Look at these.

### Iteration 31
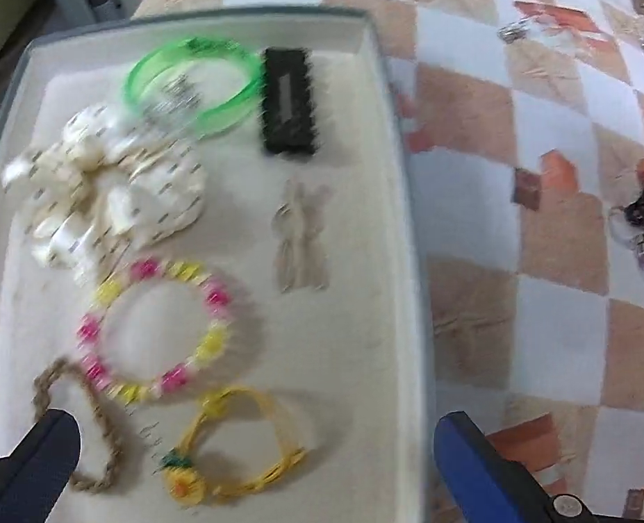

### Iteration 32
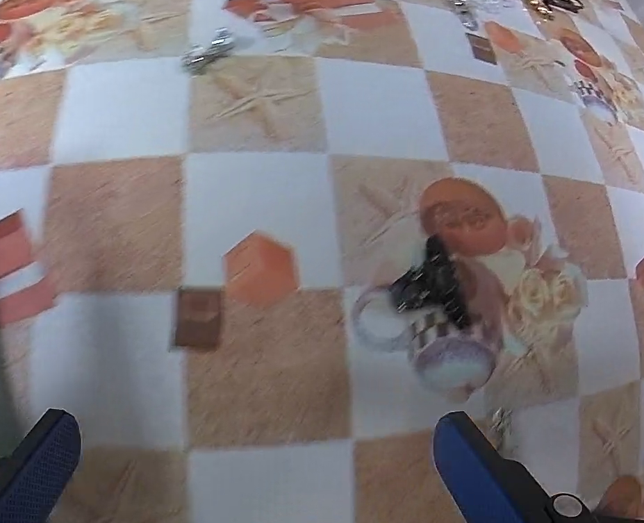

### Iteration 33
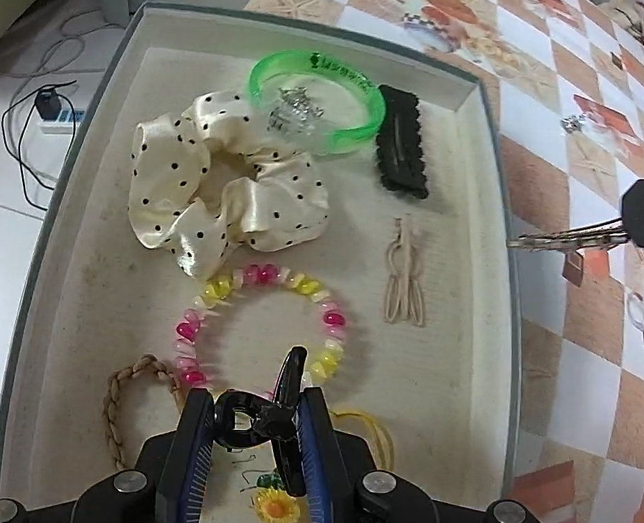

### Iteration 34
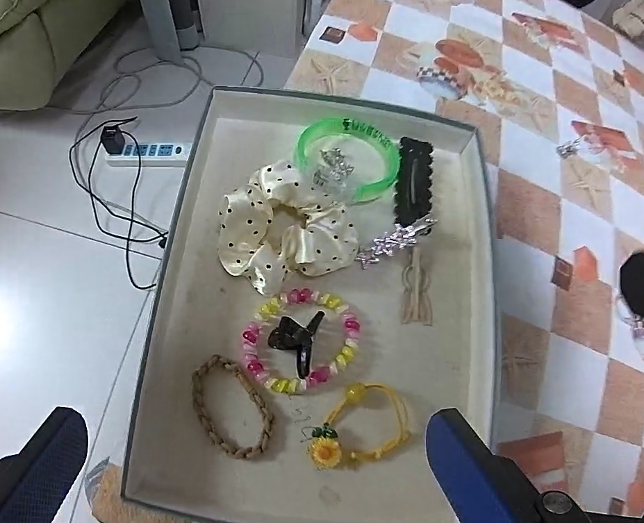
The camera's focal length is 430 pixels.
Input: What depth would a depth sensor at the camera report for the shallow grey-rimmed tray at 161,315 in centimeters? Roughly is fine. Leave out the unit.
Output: 24
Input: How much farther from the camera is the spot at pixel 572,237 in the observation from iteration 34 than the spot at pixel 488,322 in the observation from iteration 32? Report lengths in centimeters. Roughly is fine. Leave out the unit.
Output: 14
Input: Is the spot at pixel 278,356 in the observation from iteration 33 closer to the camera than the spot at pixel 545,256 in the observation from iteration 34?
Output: yes
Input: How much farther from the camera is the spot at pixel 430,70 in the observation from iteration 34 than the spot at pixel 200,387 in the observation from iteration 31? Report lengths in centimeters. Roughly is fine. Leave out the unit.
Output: 21
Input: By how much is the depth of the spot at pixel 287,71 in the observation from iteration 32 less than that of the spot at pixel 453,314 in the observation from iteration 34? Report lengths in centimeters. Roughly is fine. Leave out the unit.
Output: 8
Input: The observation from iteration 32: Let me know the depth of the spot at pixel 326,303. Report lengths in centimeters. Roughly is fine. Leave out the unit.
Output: 18
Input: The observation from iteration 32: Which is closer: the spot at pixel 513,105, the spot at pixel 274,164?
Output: spot at pixel 274,164
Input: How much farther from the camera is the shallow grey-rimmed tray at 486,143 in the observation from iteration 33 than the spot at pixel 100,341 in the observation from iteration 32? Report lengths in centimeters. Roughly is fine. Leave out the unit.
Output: 8
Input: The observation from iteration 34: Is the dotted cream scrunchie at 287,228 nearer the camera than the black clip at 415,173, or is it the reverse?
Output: dotted cream scrunchie
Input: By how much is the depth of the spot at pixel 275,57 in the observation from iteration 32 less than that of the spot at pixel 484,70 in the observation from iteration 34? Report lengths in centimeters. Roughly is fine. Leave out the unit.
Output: 18
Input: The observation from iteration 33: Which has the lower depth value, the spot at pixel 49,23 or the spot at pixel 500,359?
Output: spot at pixel 500,359
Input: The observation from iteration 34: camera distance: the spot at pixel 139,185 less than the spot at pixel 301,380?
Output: no
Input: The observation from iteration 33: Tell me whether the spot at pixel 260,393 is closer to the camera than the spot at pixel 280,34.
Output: yes
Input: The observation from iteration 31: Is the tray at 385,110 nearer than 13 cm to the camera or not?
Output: no
